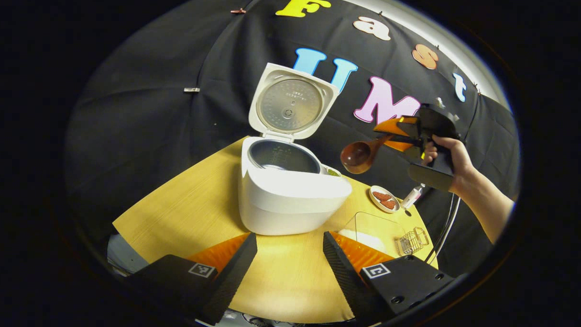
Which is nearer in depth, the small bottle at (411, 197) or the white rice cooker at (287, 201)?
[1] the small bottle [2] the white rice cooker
2
